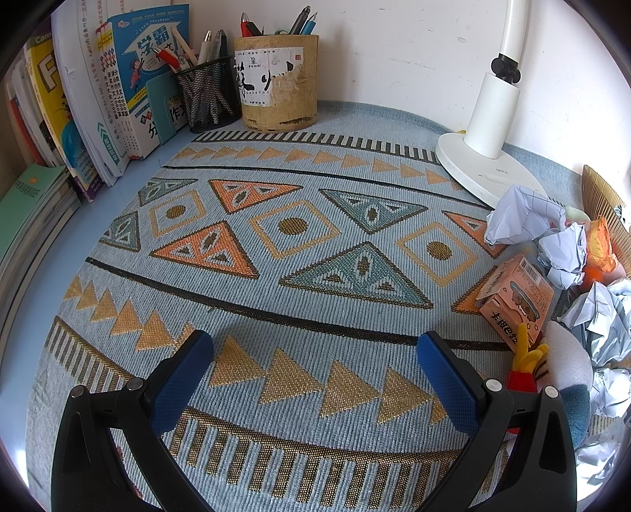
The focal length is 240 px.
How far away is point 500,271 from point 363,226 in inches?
3.53

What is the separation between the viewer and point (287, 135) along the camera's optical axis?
0.730ft

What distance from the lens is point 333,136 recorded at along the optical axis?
0.725ft

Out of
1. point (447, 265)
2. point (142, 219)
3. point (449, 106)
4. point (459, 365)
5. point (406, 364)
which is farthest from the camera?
point (449, 106)

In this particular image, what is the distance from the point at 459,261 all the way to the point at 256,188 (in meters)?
0.15

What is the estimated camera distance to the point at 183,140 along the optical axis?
23.8cm

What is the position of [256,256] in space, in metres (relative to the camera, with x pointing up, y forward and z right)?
(0.005, 0.132, -0.031)

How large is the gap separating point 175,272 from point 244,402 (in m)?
0.08

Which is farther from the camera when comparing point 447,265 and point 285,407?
point 447,265

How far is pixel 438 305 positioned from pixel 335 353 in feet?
0.20

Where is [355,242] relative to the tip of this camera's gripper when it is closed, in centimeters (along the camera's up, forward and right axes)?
(4.8, 0.7, 2.5)

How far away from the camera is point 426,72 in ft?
0.63

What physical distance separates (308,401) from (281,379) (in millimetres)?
15

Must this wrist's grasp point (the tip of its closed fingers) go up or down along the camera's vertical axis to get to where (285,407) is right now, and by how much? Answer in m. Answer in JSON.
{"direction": "down", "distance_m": 0.023}

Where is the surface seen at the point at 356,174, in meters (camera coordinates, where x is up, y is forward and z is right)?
(0.071, 0.178, 0.035)

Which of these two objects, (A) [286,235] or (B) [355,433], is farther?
(A) [286,235]

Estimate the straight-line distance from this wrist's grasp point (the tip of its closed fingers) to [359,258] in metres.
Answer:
0.05

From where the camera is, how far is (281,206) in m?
0.16

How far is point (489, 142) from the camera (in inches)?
7.09

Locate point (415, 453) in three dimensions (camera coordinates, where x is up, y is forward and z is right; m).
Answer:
(-0.078, 0.072, 0.043)

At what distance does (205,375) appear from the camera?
0.09 m

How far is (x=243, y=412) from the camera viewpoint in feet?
0.28

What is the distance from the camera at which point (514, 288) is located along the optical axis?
3.49 inches

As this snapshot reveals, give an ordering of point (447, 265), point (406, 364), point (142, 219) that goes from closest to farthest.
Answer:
point (406, 364), point (447, 265), point (142, 219)

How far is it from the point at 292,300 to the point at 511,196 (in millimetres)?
147

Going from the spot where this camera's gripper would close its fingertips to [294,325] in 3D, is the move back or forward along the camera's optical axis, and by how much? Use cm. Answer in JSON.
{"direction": "back", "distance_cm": 2.2}

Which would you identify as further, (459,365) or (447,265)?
(447,265)
